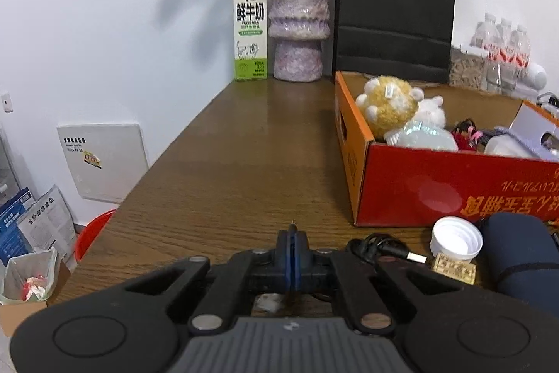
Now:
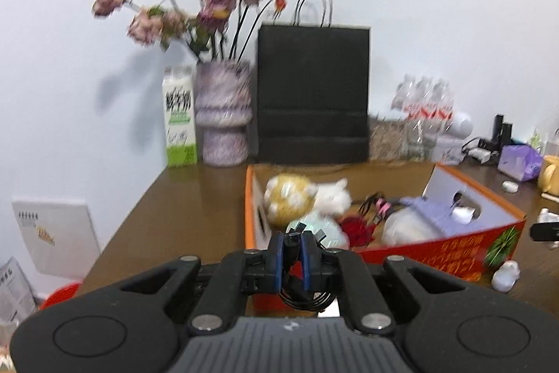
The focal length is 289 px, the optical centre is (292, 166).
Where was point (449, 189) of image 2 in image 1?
[538, 128]
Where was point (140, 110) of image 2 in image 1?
[204, 24]
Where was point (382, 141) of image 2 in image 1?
[462, 75]
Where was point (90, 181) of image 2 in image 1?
[145, 100]
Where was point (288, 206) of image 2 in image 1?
[391, 109]
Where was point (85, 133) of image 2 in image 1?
[142, 50]
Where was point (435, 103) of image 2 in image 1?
[513, 48]
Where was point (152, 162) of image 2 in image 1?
[214, 79]
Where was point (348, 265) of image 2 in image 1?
on the gripper
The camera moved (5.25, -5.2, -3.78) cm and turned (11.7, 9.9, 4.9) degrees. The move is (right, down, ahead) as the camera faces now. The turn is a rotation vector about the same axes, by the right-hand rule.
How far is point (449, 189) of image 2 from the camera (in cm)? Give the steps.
Same point in image 1: (538, 128)
Lens distortion: too large to triangulate
Depth ≈ 43.1 cm
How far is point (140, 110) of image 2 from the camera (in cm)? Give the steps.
Same point in image 1: (204, 24)
Lens distortion: too large to triangulate
Depth ≈ 70.8 cm
